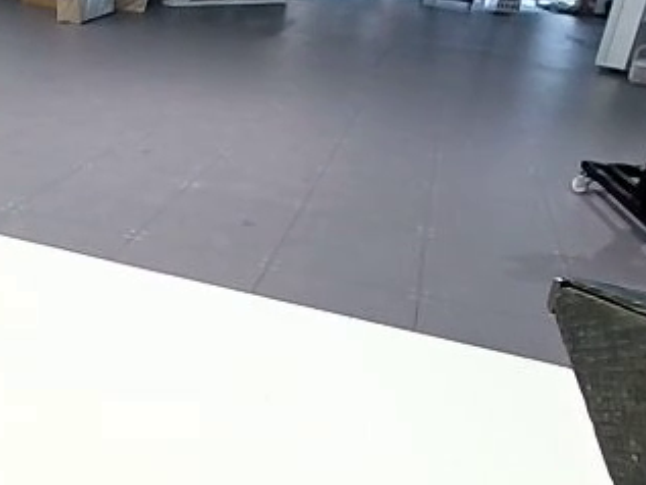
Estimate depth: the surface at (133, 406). 39.1 cm
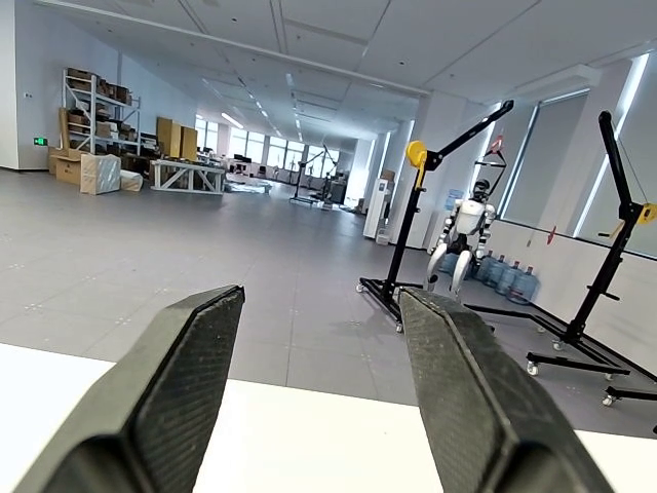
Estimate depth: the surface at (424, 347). 8.1 cm
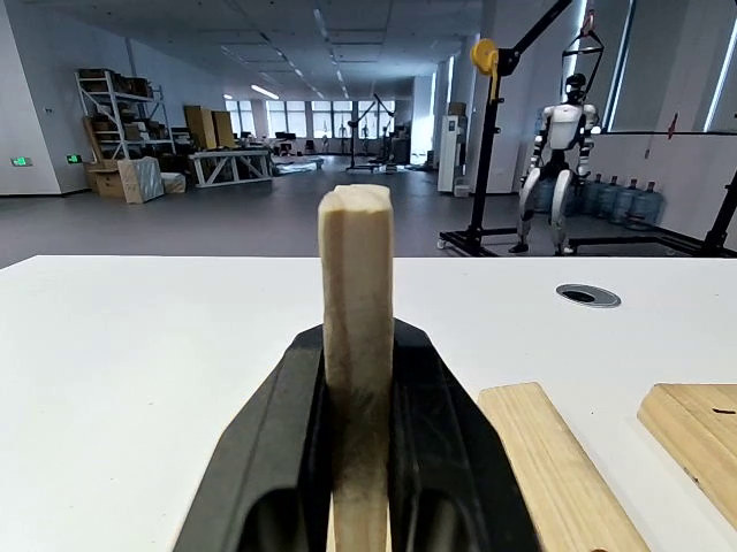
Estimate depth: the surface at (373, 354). 6.5 cm
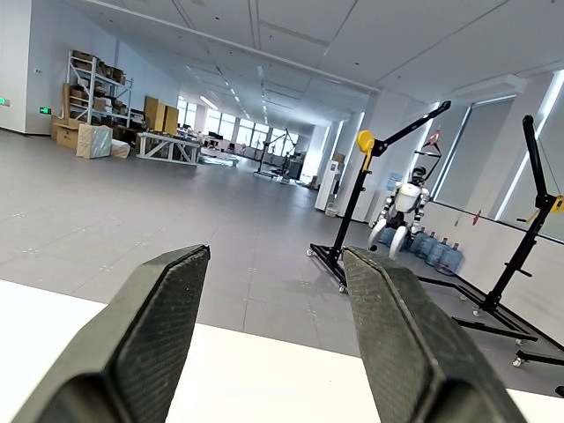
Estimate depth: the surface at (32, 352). 33.2 cm
